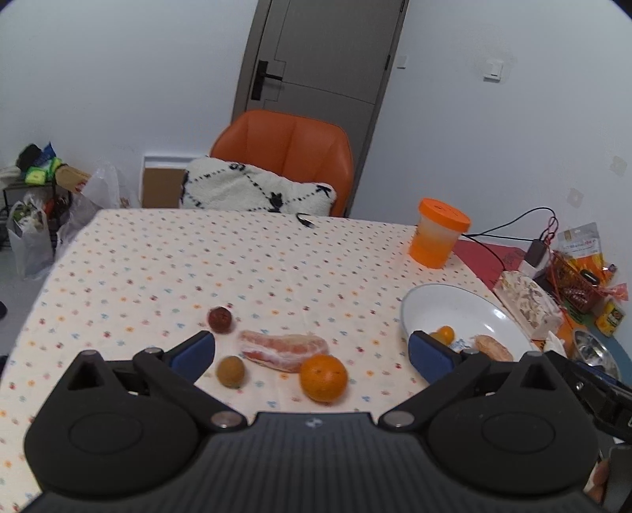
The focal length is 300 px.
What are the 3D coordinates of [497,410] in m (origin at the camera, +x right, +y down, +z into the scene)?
(0.044, 0.035, 0.055)

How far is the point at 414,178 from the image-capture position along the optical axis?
1.389m

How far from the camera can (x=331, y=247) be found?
0.487m

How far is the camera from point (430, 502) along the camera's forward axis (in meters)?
0.035

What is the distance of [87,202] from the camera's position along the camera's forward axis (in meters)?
1.196

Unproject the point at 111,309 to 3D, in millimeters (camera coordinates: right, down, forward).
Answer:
(-216, 49, 259)

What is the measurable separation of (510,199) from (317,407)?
103.0 centimetres

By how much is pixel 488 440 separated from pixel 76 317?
343 millimetres

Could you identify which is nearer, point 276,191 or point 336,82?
point 276,191

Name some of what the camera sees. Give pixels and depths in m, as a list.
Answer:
- brown kiwi-like fruit (230,371): 0.225 m
- peeled pomelo wedge (284,351): 0.257 m
- dark red fruit (219,318): 0.272 m
- orange chair (286,153): 0.937 m
- white cushion (252,191): 0.829 m

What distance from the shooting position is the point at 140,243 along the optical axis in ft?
1.217

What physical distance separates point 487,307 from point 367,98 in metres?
1.623

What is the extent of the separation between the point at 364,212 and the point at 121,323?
67.26 inches

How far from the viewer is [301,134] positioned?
91.9 centimetres

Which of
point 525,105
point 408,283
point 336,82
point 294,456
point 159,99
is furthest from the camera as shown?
point 336,82

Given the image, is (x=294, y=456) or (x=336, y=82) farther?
(x=336, y=82)

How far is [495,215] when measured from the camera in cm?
95.7

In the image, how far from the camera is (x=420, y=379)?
28.2 centimetres
